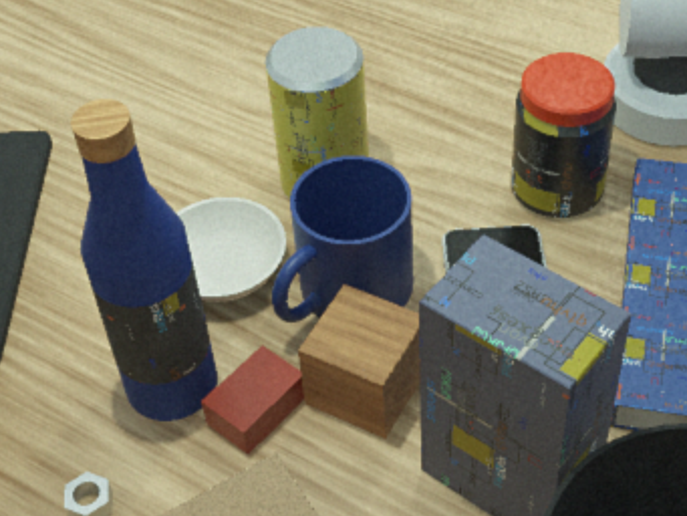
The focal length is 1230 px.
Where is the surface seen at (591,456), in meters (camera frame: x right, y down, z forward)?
(0.128, 0.103, 0.640)

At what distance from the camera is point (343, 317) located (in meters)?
0.76

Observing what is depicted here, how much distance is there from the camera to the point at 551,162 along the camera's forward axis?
831 millimetres

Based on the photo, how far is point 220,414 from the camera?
754 mm

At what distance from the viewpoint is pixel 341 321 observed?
754mm

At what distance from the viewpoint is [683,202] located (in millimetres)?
847

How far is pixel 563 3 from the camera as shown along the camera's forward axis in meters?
1.04

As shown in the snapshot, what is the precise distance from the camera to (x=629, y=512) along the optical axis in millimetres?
705

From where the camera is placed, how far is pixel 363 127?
2.809 ft

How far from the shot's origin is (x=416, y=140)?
93.8cm
